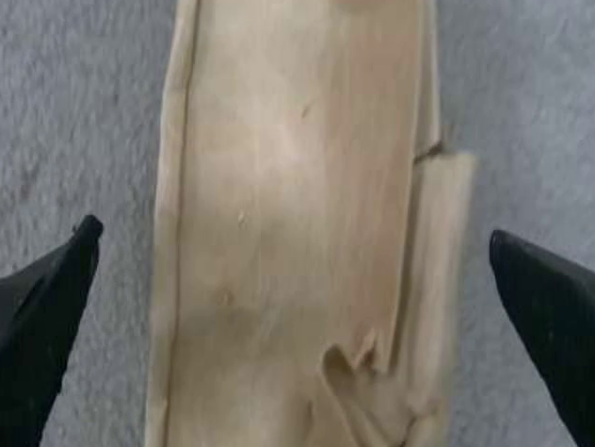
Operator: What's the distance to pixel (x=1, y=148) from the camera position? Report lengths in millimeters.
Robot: 148 millimeters
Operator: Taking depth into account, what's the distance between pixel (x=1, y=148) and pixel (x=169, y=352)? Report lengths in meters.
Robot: 0.077 meters
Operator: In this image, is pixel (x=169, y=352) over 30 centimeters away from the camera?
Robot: No
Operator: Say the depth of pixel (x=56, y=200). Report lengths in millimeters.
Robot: 149 millimeters
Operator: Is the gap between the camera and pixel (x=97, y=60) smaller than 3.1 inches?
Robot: No
